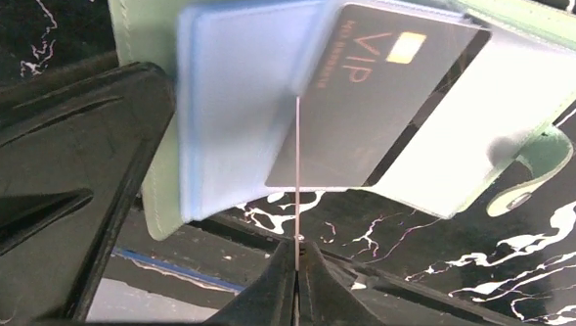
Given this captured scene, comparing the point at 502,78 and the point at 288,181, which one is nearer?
the point at 502,78

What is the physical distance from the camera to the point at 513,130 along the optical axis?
0.541 ft

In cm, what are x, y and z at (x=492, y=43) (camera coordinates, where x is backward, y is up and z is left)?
(-13.8, 3.9, -6.7)

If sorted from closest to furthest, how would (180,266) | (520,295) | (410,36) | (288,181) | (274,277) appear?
(274,277) < (410,36) < (288,181) < (520,295) < (180,266)

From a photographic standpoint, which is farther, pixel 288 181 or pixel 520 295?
pixel 520 295

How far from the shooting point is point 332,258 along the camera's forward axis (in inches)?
10.79

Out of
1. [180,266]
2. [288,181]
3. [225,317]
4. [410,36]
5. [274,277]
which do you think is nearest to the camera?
[225,317]

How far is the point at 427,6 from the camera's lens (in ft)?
0.42

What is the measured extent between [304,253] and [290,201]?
10.3cm

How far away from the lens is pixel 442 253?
250 mm

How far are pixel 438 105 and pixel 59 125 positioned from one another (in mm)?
122

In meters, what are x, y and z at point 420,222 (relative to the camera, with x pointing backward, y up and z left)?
(-0.229, -0.033, -0.073)

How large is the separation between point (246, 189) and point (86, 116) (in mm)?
86

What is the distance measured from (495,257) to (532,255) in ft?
0.07

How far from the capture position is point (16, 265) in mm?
102

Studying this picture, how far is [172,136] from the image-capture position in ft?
0.47

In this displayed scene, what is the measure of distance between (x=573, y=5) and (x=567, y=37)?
11 mm

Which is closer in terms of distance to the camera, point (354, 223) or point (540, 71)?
point (540, 71)

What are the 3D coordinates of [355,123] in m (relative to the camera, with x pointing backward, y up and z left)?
(-0.154, 0.014, -0.025)

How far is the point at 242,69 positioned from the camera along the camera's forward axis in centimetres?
12.8

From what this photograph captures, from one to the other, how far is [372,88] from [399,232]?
0.403 feet

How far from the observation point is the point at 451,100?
0.504 ft

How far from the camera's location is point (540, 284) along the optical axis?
0.870 feet
